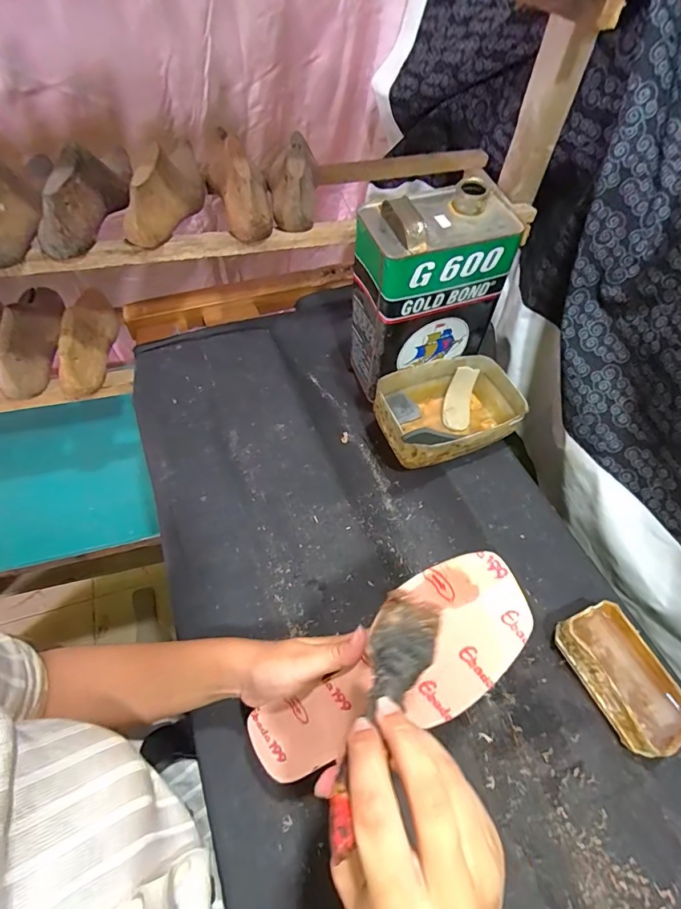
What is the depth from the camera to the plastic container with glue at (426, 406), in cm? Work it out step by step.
Opposite edges: (380, 430), (514, 385)
True size parallel to the image plane ≈ 18.8 cm
Size in pixels = √((514 - 380)² + (430 - 385)²) = 141 px
Focal length ≈ 450 px
Depth = focal length · true size / size in pixels = 450 · 18.8 / 141 = 60.0 cm
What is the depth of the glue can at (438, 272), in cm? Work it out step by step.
Opposite edges: (371, 201), (371, 402)
True size parallel to the image plane ≈ 25.4 cm
Size in pixels = 402 - 201 = 201 px
Depth = focal length · true size / size in pixels = 450 · 25.4 / 201 = 56.9 cm
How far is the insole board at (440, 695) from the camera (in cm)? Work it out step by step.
Opposite edges: (275, 782), (516, 580)
True size parallel to the image plane ≈ 22.7 cm
Size in pixels = √((516 - 275)² + (782 - 580)²) = 314 px
Depth = focal length · true size / size in pixels = 450 · 22.7 / 314 = 32.5 cm
